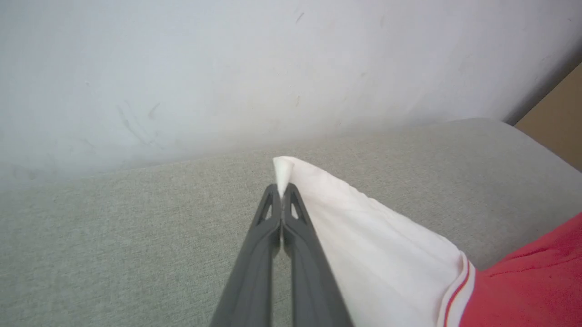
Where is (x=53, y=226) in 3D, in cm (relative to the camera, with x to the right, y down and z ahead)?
(-20.2, 6.0, 18.3)

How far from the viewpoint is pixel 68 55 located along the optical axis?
230 millimetres

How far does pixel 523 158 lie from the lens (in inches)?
15.29

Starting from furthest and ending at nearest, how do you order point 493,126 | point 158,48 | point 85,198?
point 493,126
point 158,48
point 85,198

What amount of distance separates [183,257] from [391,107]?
476 millimetres

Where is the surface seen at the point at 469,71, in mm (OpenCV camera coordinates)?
(409, -194, 494)

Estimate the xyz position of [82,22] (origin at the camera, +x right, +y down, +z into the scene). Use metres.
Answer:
(-0.210, -0.136, 0.216)

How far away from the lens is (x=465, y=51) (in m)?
0.444

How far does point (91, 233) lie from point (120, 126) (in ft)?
0.589

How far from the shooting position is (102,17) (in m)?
0.218

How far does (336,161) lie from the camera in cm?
29.5

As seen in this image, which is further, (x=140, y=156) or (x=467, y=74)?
(x=467, y=74)

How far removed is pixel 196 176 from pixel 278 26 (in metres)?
0.214

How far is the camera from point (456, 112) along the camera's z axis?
23.55 inches

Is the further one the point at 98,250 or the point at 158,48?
the point at 158,48

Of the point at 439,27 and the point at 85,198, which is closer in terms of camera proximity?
the point at 85,198

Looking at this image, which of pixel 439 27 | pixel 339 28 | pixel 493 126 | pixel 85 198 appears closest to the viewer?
pixel 85 198

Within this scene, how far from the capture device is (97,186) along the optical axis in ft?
0.718

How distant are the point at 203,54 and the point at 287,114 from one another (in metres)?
0.166

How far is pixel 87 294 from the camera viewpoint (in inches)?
5.90

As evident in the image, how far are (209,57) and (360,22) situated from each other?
21.9 cm

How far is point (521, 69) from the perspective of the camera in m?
0.566

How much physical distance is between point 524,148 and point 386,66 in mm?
322
